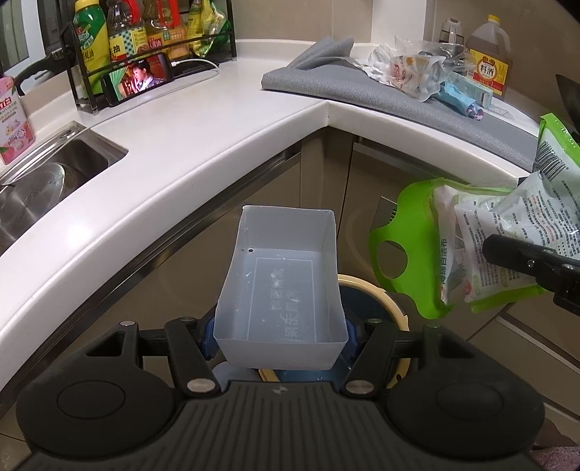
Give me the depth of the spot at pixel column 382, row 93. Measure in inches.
12.3 inches
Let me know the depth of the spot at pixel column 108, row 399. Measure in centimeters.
4.7 centimeters
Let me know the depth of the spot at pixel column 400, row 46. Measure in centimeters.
44.4 centimeters
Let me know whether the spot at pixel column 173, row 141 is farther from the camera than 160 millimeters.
yes
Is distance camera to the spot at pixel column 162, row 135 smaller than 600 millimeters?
yes
